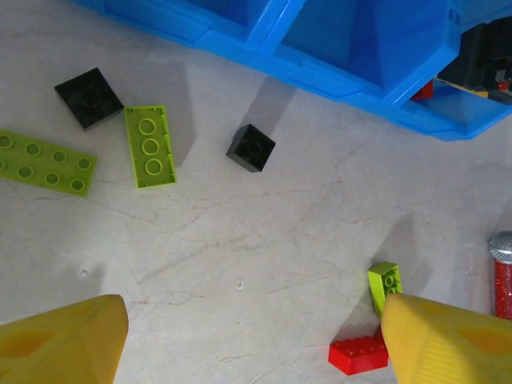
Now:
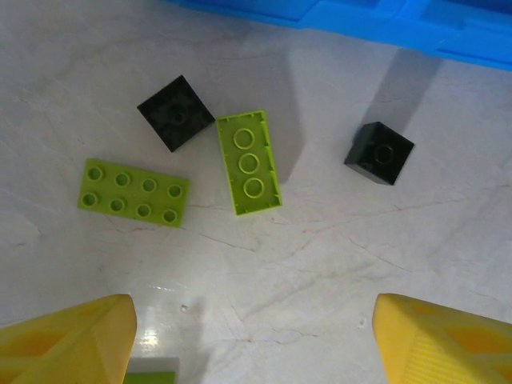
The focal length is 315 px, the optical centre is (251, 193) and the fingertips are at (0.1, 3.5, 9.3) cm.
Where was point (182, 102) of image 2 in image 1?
[95, 89]
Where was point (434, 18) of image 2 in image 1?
[282, 55]
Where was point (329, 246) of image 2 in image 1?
[214, 221]
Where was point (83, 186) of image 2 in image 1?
out of view
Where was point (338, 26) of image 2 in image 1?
[223, 52]
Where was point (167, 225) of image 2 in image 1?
[74, 193]
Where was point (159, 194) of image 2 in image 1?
[69, 165]
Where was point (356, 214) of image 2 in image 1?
[235, 196]
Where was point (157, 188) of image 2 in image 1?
[67, 159]
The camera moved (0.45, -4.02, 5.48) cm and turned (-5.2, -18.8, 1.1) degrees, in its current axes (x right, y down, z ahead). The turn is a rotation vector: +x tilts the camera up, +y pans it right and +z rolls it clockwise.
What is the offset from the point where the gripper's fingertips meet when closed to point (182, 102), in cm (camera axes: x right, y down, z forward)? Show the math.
Same point in image 1: (95, 89)
Lens distortion: small
With the camera's turn undone = (95, 89) rotated by (5.2, 18.8, -1.1) degrees = (204, 70)
Parallax in y = 70 - 102 = -32 px
Pixels from centre = 70 - 193 = -123 px
Depth = (focal length * move down - pixels from centre * move ahead) / parallax = (315 * (-4.02) - (-123) * 5.48) / (-32) = (-1266.3 - (-674.04)) / (-32) = -592.26 / (-32) = 18.5 cm
Right of the camera = (x - centre x) * depth / focal length = (182 - 251) * 18.5 / 315 = -4.1 cm
Down from the camera = (y - centre y) * depth / focal length = (102 - 193) * 18.5 / 315 = -5.3 cm
From the fingertips = (right, down, depth) - fingertips = (-4.1, -5.3, 18.5) - (0.1, 3.5, 9.3) = (-4.2, -8.8, 9.2) cm
Between the fingers? no
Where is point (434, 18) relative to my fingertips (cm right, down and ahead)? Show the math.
Same point in image 1: (282, 55)
Lens distortion: small
With the camera's turn undone = (282, 55) rotated by (5.2, 18.8, -1.1) degrees = (395, 2)
Parallax in x = 395 - 434 = -39 px
Pixels from centre = 395 - 251 = 144 px
Depth = (focal length * move right - pixels from centre * move ahead) / parallax = (315 * 0.45 - 144 * 5.48) / (-39) = (141.75 - 789.12) / (-39) = -647.37 / (-39) = 16.6 cm
Right of the camera ≈ 9.8 cm
Down from the camera ≈ -9.4 cm
From the fingertips = (right, down, depth) - fingertips = (9.8, -9.4, 16.6) - (0.1, 3.5, 9.3) = (9.7, -12.9, 7.3) cm
Between the fingers? no
